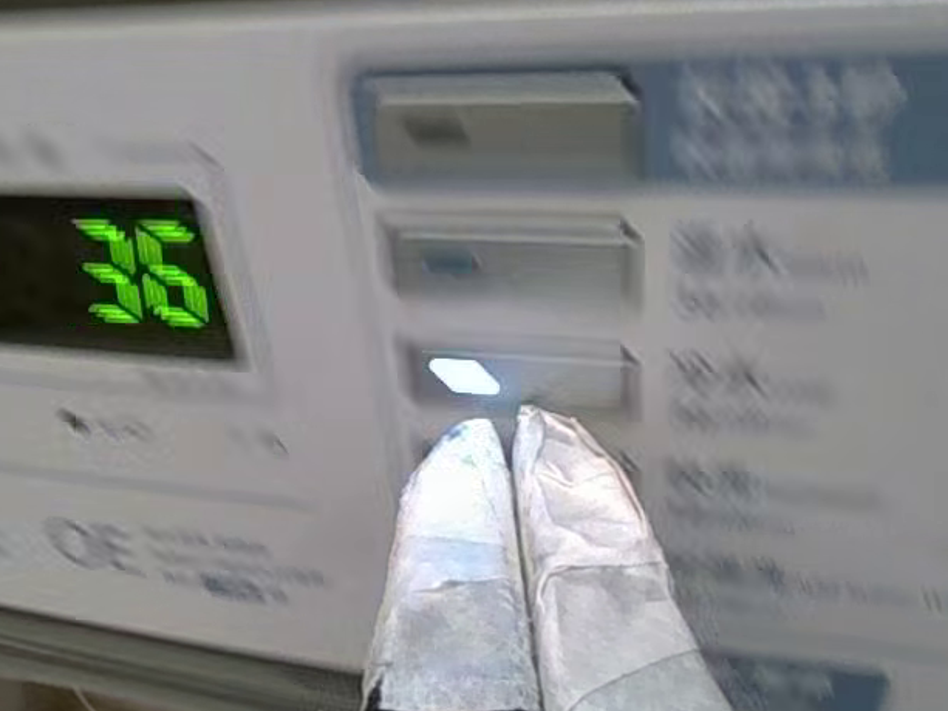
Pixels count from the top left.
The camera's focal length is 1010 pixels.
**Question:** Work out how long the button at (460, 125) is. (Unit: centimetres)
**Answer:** 3.0

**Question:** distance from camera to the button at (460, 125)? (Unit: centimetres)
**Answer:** 10.9

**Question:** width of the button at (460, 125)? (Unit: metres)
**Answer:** 0.011

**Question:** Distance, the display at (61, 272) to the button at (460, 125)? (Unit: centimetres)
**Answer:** 6.6

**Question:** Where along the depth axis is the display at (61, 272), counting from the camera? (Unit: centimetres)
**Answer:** 14.3

